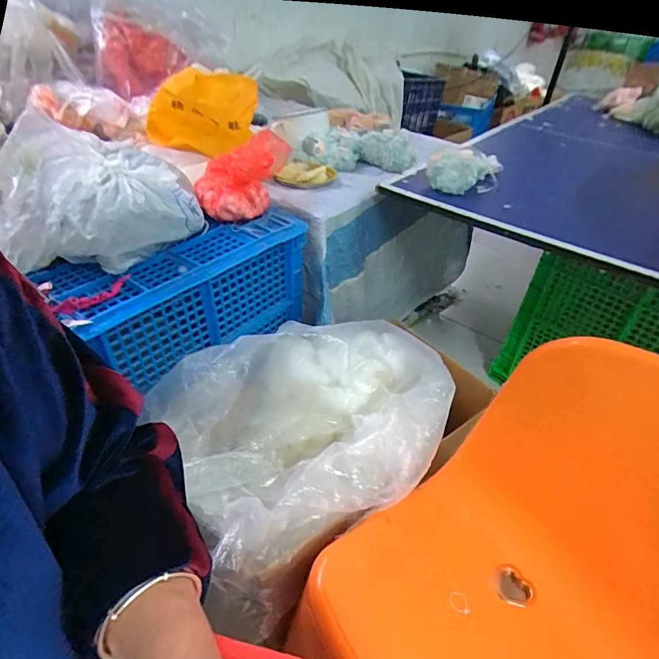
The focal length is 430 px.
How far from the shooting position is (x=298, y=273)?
0.832 meters

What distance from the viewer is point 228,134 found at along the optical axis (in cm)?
79.7

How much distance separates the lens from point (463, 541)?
1.868 ft

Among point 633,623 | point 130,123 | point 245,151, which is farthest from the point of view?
point 130,123

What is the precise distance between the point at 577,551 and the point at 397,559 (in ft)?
0.711

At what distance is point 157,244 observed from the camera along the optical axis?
2.019 ft

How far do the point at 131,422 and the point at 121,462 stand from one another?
0.030m

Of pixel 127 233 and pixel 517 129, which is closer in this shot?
pixel 127 233

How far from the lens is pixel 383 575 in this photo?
0.554 meters

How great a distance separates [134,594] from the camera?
26.5cm

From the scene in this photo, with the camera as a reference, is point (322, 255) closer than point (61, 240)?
No

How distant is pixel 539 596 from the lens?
524 mm

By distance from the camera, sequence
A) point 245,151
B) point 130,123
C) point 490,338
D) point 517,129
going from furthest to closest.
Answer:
point 490,338, point 517,129, point 130,123, point 245,151

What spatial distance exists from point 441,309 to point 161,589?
1.288m

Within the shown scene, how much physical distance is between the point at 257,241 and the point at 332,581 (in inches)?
20.03

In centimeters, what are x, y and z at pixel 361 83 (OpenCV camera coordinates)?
(9.8, -74.0, 130.0)

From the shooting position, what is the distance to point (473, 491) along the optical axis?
23.07 inches

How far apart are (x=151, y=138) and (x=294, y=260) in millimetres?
413

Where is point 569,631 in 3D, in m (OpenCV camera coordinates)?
(0.274, 0.345, 0.492)

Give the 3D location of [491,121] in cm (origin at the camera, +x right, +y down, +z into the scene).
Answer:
(85.4, -109.7, 227.8)

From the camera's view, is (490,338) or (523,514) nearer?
(523,514)

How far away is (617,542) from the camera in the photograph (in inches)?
19.32

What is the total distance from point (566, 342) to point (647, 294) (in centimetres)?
55.6
